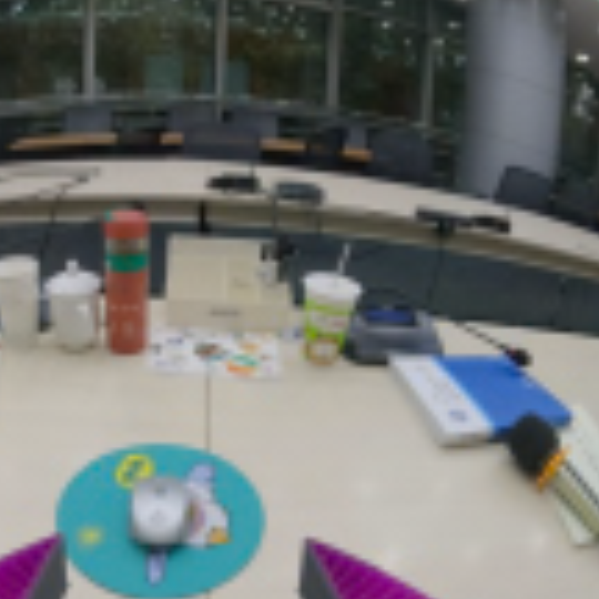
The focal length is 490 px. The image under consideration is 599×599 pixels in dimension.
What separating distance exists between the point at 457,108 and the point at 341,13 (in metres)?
1.895

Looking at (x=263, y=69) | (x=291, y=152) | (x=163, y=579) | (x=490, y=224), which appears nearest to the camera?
(x=163, y=579)

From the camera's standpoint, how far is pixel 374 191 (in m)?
2.376

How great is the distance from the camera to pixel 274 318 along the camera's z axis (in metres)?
0.868

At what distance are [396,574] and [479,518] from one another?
154 mm

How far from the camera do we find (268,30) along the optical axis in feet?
15.929

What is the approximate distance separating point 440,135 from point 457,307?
3454 millimetres

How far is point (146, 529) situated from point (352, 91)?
5756 mm

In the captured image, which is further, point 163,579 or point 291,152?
point 291,152

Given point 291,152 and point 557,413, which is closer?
point 557,413

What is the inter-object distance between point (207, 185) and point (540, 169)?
11.094 ft

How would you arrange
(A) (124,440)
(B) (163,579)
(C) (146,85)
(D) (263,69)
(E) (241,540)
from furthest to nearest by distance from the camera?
(D) (263,69) → (C) (146,85) → (A) (124,440) → (E) (241,540) → (B) (163,579)

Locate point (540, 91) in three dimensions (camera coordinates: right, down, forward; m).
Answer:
(2.276, -1.894, 3.619)

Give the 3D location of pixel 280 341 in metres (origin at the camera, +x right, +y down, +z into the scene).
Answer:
(-0.033, 0.072, 0.853)

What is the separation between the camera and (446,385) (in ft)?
2.479

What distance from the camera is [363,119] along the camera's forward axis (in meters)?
5.581

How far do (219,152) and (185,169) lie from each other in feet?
1.366

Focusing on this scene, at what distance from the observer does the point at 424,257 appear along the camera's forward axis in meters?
3.899

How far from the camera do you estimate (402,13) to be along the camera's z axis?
5.112m

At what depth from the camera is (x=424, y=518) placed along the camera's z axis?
1.714 ft

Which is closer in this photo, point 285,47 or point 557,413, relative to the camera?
point 557,413

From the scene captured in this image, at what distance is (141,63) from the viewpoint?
4.583m

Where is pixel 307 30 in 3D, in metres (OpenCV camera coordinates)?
(0.273, -3.091, 4.971)
